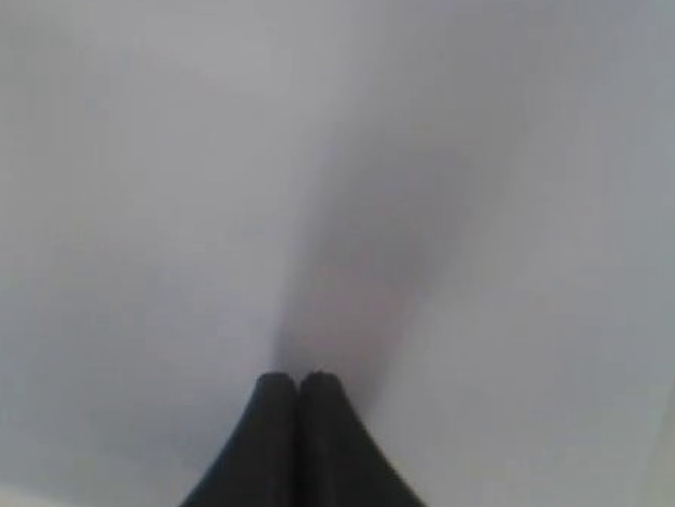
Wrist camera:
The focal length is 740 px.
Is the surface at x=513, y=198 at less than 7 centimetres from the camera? No
